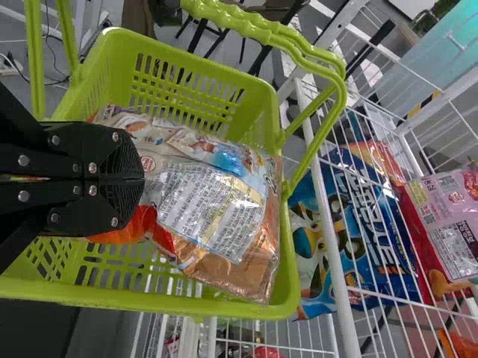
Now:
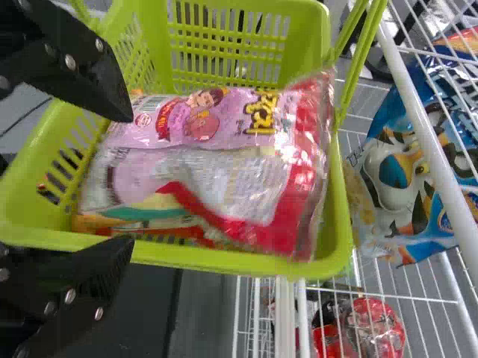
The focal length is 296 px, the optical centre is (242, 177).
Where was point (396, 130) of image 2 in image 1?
[308, 207]
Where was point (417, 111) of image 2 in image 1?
[325, 221]
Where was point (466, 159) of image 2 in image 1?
[350, 247]
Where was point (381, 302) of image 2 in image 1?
[276, 351]
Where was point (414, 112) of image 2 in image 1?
[323, 222]
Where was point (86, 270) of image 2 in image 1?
on the gripper
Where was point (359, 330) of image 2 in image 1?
out of view
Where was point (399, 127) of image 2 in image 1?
[310, 206]
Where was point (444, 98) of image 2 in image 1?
[344, 192]
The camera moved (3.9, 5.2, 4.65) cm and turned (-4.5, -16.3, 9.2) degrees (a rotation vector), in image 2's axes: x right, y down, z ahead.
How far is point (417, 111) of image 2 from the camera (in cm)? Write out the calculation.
In image 1: (325, 221)
Lens distortion: small
Corrected for the turn = (325, 221) rotated by (4.5, 16.3, -9.2) degrees = (431, 179)
Disparity in y = 179 - 111 = 68 px
Pixels from centre = 179 - 177 = 2 px
Depth = (focal length * move down - pixels from centre * move ahead) / disparity = (296 * 5.2 - 2 * 4.65) / 68 = (1539.2 - 9.3) / 68 = 1529.9 / 68 = 22.5 cm
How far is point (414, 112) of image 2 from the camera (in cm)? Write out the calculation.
In image 1: (323, 222)
Lens distortion: small
Corrected for the turn = (323, 222) rotated by (4.5, 16.3, -9.2) degrees = (428, 180)
Disparity in y = 180 - 112 = 68 px
Pixels from centre = 180 - 177 = 3 px
Depth = (focal length * move down - pixels from centre * move ahead) / disparity = (296 * 5.2 - 3 * 4.65) / 68 = (1539.2 - 13.95) / 68 = 1525.25 / 68 = 22.4 cm
